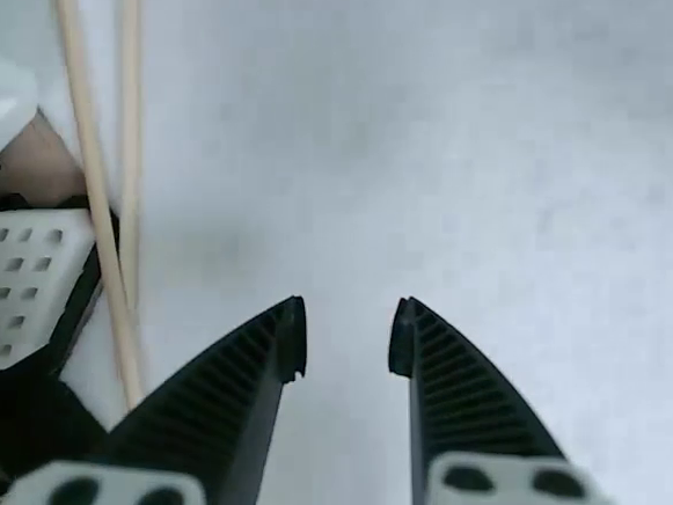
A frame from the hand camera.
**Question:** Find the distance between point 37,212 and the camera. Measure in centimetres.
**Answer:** 16.8 cm

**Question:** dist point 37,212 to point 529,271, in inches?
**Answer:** 6.4 in

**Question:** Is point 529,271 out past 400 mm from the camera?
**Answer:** no

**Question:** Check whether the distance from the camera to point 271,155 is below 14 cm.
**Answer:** no

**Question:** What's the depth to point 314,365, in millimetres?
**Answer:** 184 mm

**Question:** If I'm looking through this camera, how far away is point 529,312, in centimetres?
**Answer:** 17.9 cm

